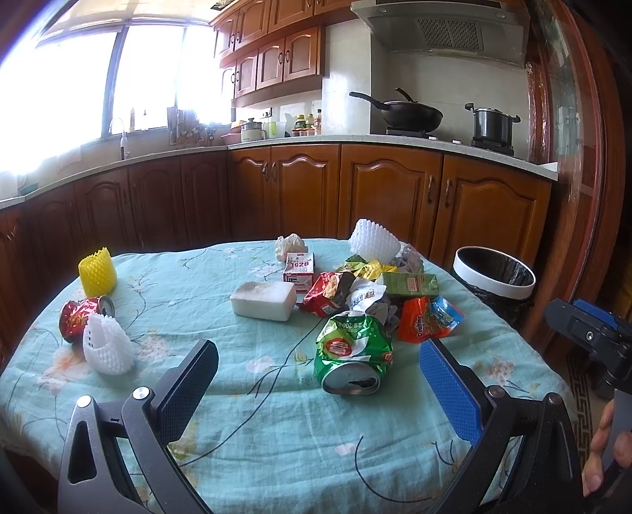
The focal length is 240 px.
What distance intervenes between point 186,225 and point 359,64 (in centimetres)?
144.6

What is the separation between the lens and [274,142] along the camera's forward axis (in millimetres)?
1299

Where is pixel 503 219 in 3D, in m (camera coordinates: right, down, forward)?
(0.705, -0.167, 0.730)

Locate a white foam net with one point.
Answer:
(373, 240)

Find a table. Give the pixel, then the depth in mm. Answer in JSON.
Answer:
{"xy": [245, 434], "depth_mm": 200}

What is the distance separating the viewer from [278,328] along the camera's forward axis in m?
0.366

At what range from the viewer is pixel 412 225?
0.981 metres

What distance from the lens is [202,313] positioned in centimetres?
39.4

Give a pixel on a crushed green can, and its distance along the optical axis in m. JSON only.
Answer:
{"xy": [353, 358], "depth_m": 0.243}

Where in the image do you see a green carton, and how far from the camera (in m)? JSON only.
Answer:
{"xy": [413, 284], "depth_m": 0.353}

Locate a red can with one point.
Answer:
(81, 316)

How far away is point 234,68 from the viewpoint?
5.269 feet

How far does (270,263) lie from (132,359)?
14.44 inches

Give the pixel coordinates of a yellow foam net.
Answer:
[96,272]

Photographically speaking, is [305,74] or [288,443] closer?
[288,443]

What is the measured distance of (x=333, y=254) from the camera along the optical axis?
0.620m

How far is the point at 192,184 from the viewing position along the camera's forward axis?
1.345m

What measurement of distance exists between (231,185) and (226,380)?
63.43 inches

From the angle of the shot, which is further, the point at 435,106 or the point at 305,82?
the point at 305,82

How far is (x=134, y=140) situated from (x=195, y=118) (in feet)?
1.861

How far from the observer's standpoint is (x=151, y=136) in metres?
1.508

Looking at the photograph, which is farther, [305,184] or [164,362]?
[305,184]

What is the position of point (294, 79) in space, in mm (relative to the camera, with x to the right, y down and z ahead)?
(-151, -1273, 1375)
